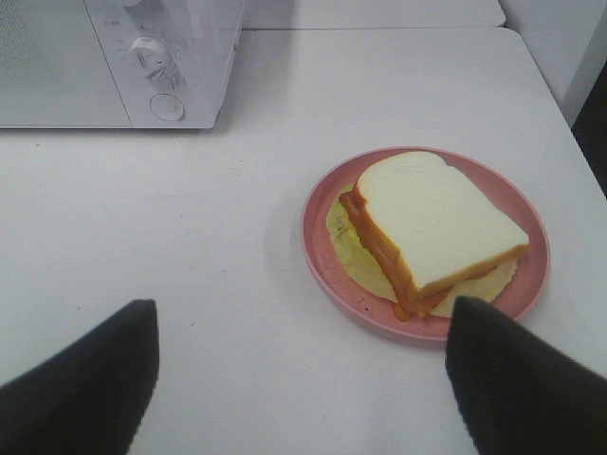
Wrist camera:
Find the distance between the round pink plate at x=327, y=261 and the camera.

0.41m.

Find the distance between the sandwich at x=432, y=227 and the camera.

0.38m.

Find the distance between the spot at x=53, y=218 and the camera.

0.47m.

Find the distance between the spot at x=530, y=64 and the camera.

0.62m.

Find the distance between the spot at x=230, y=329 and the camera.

0.38m.

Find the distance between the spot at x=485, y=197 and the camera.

0.41m.

